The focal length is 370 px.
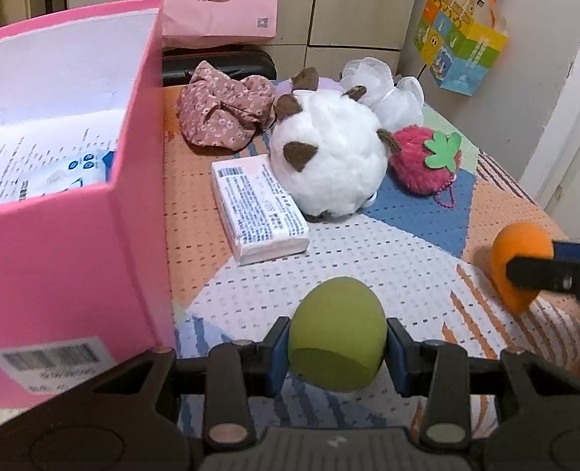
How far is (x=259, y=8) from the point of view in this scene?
77.5 centimetres

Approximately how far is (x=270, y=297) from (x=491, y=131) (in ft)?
2.741

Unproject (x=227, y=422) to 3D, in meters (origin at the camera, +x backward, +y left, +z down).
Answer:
(-0.063, 0.013, 0.035)

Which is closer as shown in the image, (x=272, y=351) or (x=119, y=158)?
(x=119, y=158)

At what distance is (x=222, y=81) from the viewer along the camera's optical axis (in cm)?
30.1

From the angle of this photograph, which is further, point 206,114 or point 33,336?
point 206,114

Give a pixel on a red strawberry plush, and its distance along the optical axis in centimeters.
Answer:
[423, 159], 24.6 centimeters

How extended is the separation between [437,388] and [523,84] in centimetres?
84.4

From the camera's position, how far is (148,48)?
0.148 meters

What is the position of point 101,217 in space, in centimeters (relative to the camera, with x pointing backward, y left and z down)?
(-7.5, 4.2, -0.4)

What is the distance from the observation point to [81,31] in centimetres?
25.3

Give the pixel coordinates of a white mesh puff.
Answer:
(382, 86)

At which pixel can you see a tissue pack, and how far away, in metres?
(258,206), 0.209 metres

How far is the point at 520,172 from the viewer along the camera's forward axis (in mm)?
723

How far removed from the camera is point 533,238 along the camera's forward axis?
7.05 inches

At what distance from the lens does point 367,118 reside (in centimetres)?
21.5

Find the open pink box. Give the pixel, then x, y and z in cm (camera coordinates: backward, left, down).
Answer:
(56, 250), at (-7.6, 5.6, 0.3)

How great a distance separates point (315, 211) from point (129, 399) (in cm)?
17.1

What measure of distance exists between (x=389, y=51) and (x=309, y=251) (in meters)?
1.133

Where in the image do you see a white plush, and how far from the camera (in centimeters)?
(325, 156), 20.5 centimeters

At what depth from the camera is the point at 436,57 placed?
0.798 meters

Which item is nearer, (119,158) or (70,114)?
(119,158)

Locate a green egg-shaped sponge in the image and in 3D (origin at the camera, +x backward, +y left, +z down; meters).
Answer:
(338, 330), at (-0.125, -0.016, 0.033)
